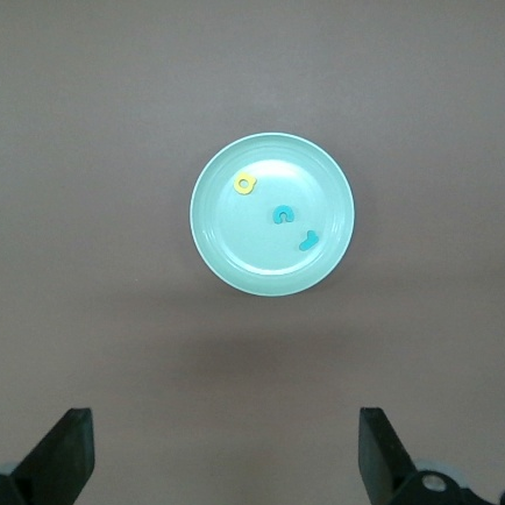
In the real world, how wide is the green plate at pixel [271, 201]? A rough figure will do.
8 inches
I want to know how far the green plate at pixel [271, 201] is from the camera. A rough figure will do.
22 inches
